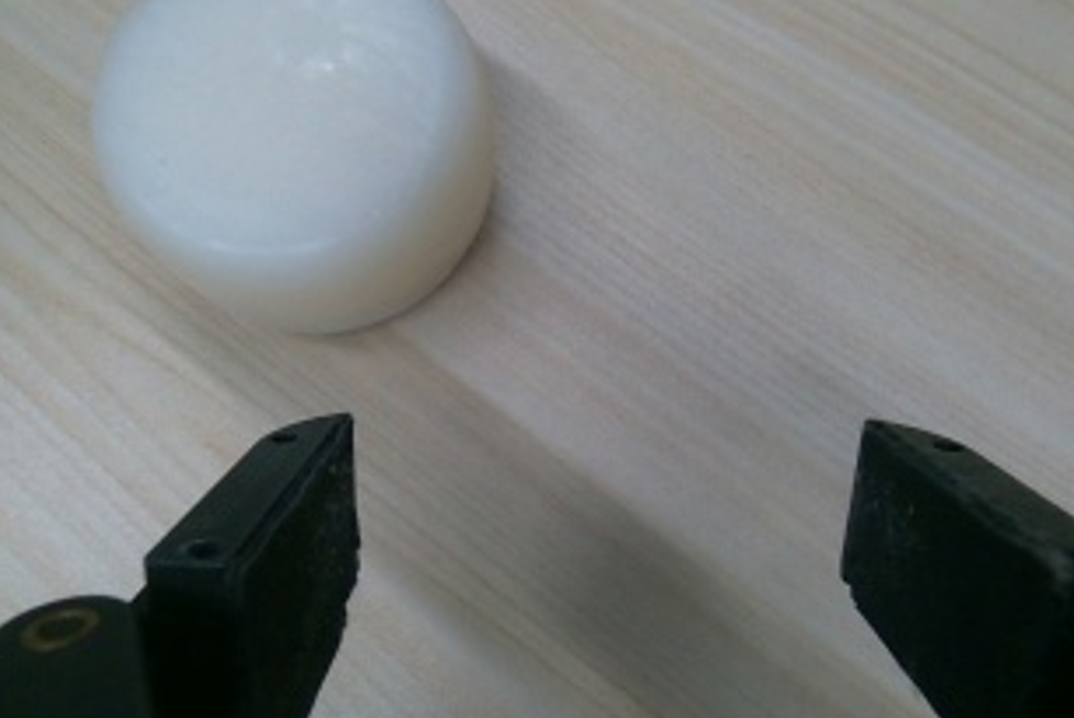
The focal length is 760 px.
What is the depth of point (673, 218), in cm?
15.1
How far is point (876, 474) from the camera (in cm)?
9.0
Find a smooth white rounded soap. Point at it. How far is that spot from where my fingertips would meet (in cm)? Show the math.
Where the fingertips would meet: at (586, 464), depth ≈ 11.2 cm
Smooth white rounded soap: at (295, 117), depth ≈ 11.9 cm
Forward = object depth − fingertip depth = 11.9 − 11.2 = 0.7 cm
Right of the fingertips ≈ -4.5 cm
Down from the fingertips ≈ -5.4 cm
Straight-line distance = √(forward² + right² + down²) = √(0.7² + (-4.5)² + (-5.4)²) = 7.1 cm
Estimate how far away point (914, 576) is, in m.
0.084
